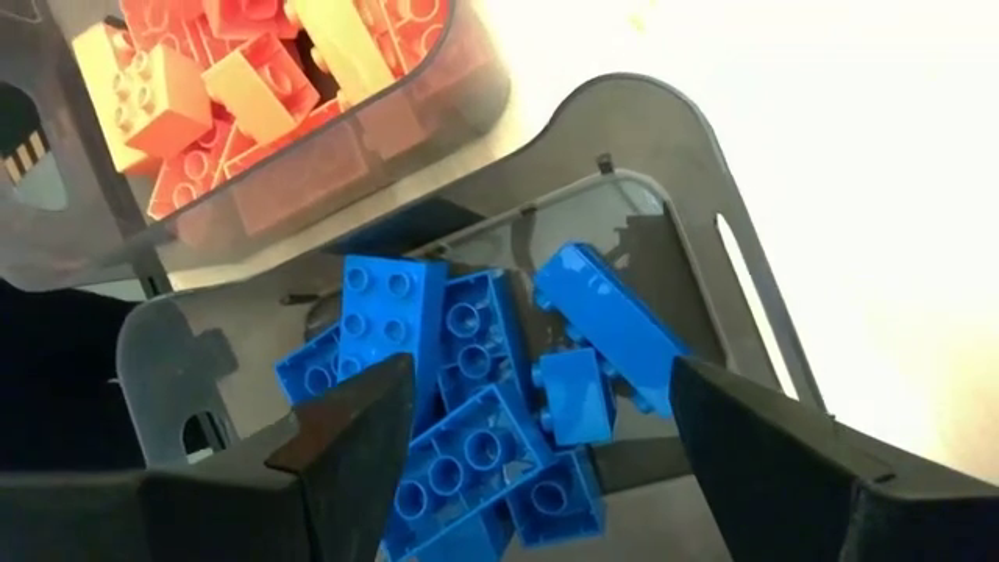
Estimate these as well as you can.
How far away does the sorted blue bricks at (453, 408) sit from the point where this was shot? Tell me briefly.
7.5 inches or so.
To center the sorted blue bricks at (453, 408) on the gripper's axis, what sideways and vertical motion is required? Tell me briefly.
Needs 1.2 inches left and 2.1 inches down to point at the sorted blue bricks at (453, 408).
